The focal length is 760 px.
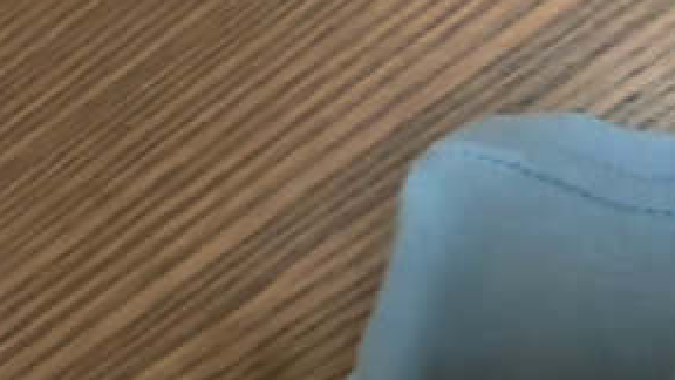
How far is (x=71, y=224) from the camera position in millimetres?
169

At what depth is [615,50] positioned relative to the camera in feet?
0.436

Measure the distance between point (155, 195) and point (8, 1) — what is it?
5.9cm

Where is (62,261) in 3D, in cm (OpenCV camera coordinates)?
(-5.5, 1.4, 16.9)

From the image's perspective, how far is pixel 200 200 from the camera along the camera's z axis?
15.9cm

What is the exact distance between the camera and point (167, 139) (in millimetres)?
164

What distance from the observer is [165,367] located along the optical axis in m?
0.157

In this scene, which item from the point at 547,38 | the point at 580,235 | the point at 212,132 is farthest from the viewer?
the point at 212,132

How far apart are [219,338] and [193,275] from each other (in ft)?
0.044

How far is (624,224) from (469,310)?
2.8 cm

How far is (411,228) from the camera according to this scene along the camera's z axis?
12.2 cm

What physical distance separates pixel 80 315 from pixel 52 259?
1.4 cm

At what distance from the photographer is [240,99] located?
0.522ft

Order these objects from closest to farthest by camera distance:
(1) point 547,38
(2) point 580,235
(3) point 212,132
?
(2) point 580,235
(1) point 547,38
(3) point 212,132

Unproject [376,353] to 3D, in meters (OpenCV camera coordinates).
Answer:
(0.007, 0.026, 0.123)

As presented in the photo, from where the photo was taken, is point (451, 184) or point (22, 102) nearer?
point (451, 184)

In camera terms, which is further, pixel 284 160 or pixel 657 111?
pixel 284 160

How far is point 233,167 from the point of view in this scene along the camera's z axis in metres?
0.158

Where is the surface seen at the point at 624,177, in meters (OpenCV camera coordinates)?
(0.047, -0.002, 0.119)

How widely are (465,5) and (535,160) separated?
40 millimetres

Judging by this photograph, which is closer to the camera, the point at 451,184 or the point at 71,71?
the point at 451,184

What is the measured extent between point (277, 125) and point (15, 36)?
66mm

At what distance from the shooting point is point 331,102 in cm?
15.2
